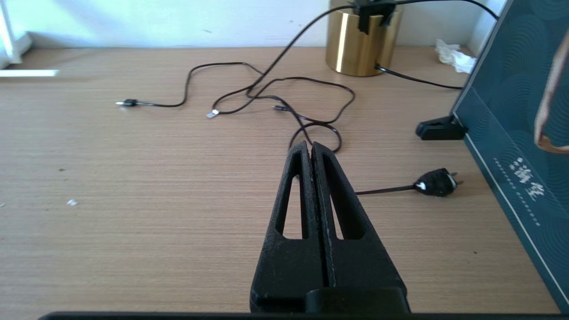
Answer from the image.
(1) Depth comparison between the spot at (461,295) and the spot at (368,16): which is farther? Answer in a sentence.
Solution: Of the spot at (461,295) and the spot at (368,16), the camera is farther from the spot at (368,16).
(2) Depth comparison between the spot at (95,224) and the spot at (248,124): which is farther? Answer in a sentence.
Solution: Of the spot at (95,224) and the spot at (248,124), the camera is farther from the spot at (248,124).
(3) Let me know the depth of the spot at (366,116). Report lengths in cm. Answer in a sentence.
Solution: In this image, the depth of the spot at (366,116) is roughly 44.5 centimeters.
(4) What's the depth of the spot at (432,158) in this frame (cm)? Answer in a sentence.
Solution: Along the camera's viewing axis, the spot at (432,158) is 38.9 centimeters out.
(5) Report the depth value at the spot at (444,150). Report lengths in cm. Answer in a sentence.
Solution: The camera sees the spot at (444,150) at a depth of 39.9 centimeters.
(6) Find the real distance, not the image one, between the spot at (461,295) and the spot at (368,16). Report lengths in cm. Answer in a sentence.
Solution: In the real scene, the spot at (461,295) and the spot at (368,16) are separated by 38.6 centimeters, point to point.
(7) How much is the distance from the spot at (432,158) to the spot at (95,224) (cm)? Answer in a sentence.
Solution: A string stretched from the spot at (432,158) to the spot at (95,224) would measure 42.6 centimeters.
